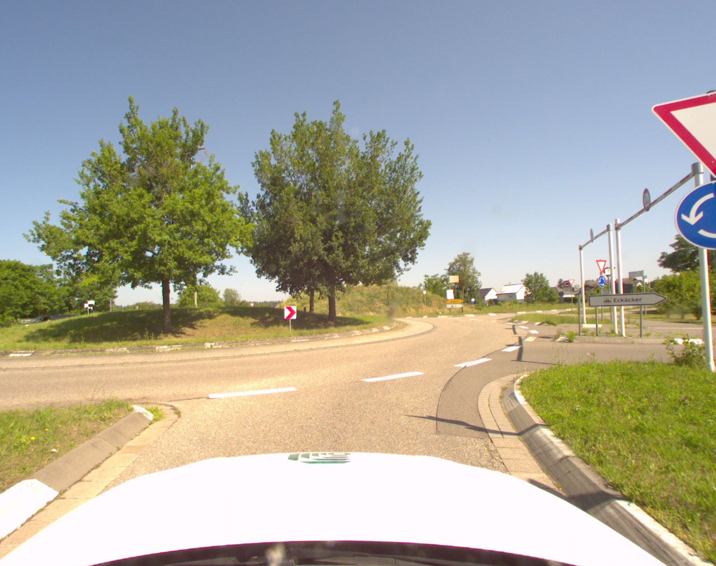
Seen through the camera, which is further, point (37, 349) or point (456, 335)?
point (456, 335)

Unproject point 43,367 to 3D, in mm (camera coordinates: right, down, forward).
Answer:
(-8348, 2203, 9207)

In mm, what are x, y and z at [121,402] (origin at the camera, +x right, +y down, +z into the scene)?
(-3382, 1679, 5048)

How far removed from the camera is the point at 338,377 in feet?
25.7

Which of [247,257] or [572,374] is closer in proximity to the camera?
[572,374]

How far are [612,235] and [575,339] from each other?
35.8 feet

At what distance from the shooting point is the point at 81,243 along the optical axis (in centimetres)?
1305

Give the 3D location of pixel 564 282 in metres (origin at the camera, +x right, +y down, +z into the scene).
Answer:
(17.64, 0.05, 35.85)

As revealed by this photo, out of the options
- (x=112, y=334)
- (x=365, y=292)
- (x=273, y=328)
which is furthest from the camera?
(x=365, y=292)

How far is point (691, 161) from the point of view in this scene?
3.88m

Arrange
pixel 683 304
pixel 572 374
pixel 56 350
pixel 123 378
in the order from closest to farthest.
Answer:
pixel 572 374 → pixel 123 378 → pixel 56 350 → pixel 683 304

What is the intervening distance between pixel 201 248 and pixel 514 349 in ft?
35.0

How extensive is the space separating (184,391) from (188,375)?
1.57m

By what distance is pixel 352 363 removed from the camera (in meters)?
9.60

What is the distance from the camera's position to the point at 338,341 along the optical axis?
1404 centimetres

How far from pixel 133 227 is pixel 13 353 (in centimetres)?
554

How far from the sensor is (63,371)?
352 inches

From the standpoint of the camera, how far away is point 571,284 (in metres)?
36.0

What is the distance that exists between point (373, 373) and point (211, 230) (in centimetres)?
952

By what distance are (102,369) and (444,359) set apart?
874cm

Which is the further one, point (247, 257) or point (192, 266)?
point (247, 257)

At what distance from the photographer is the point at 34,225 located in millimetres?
12152

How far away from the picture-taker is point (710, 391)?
5.78 m
